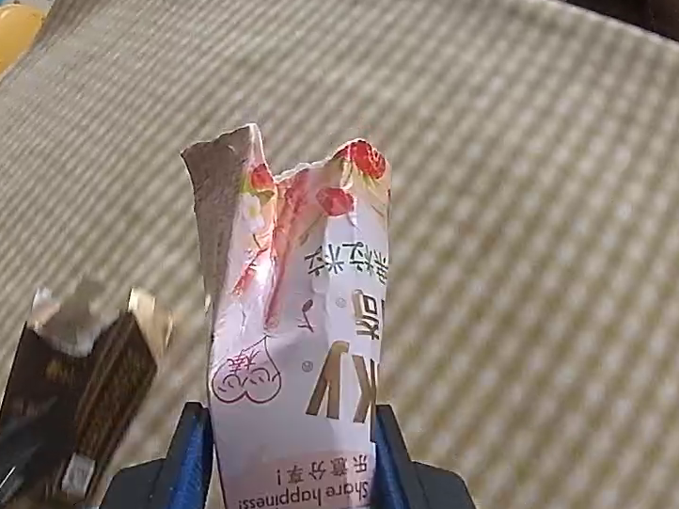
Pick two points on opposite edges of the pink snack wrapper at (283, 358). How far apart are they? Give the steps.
Physical span ≈ 3.4 cm
Endpoints: (207, 366), (381, 348)
Span in pixels = √((381 − 207)² + (366 − 348)²) = 175 px
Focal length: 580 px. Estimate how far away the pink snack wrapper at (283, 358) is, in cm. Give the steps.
Distance = focal length × physical span ÷ span in pixels = 580 × 3.4 ÷ 175 = 11.3 cm
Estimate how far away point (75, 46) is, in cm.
37.6
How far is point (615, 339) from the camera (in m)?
0.156
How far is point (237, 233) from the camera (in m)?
0.125
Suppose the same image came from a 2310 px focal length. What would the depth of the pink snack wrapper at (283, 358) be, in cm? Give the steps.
Distance = focal length × physical span ÷ span in pixels = 2310 × 3.4 ÷ 175 = 44.9 cm
